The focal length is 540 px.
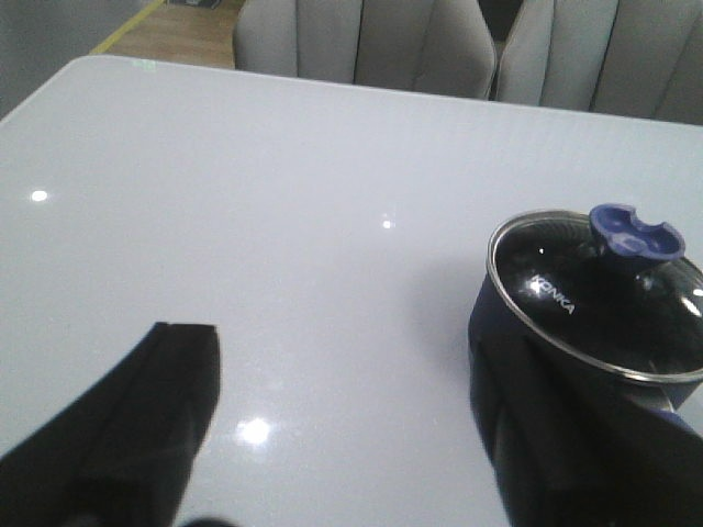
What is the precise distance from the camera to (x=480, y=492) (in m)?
0.352

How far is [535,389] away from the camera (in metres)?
0.090

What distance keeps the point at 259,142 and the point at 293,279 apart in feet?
0.818

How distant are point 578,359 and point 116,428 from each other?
0.312m

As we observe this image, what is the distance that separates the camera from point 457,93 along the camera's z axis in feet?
3.426

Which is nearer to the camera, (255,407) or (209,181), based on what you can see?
(255,407)

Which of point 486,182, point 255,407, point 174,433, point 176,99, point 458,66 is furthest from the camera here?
point 458,66

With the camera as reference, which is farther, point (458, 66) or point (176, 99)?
point (458, 66)

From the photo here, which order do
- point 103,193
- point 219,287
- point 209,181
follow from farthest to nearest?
point 209,181 > point 103,193 > point 219,287

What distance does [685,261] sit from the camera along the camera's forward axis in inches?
16.51

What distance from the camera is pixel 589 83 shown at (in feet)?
3.698

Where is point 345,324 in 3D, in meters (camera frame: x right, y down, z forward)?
(-0.006, 0.071, 0.450)

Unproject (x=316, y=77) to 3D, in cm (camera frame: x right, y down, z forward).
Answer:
(-7.2, -32.6, 108.8)

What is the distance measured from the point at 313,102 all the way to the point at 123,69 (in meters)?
0.275

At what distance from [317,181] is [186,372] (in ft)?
1.757

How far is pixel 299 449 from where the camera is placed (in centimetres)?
35.9

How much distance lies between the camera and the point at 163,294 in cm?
45.3

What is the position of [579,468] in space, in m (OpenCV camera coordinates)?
(0.031, 0.032, 0.075)

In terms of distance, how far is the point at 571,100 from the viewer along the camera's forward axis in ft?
3.717

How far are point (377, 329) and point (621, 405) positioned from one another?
1.220 ft

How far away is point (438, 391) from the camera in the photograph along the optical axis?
40.9cm

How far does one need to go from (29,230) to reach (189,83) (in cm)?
35.4

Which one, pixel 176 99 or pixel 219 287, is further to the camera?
pixel 176 99
